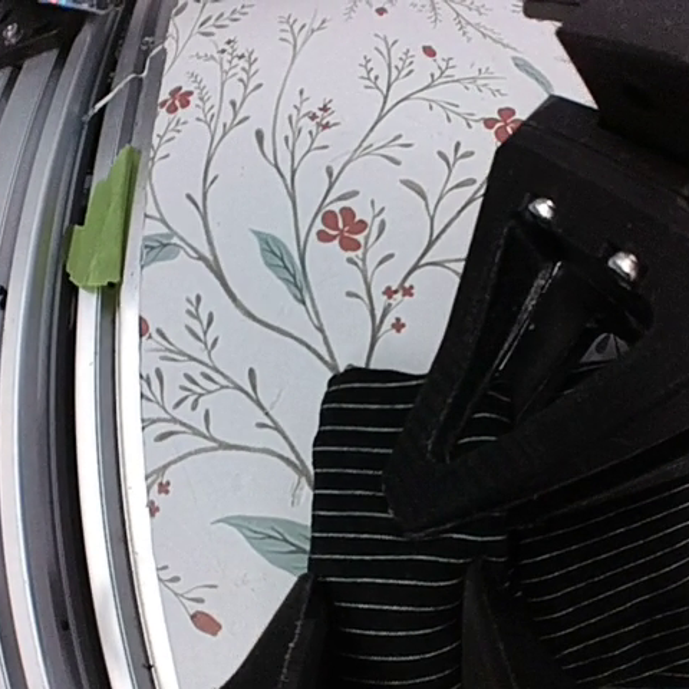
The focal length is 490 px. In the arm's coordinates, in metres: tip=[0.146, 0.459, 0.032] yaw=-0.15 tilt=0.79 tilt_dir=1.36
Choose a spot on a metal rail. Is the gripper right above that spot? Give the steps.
Metal rail: at (13, 361)
Going straight down, the gripper lands at: (395, 592)
Offset right in the image ~ -0.122 m
Offset up in the image ~ 0.057 m
Image right, in the arm's axes = (cos(yaw), sin(yaw)) = (cos(-0.15), sin(-0.15)) = (0.989, -0.149)
Image up, in the arm's axes = (-sin(yaw), cos(yaw)) = (0.149, 0.989)
Move = offset right * image right + offset up * image up = -0.122 * (0.989, -0.149) + 0.057 * (0.149, 0.989) = (-0.112, 0.075) m
New position = tip + move = (0.146, 0.459) + (-0.112, 0.075) = (0.034, 0.534) m
Length of the move = sqrt((-0.112)**2 + 0.075**2) = 0.135 m
Lined up (within 0.02 m)? 0.135 >= 0.02, so no
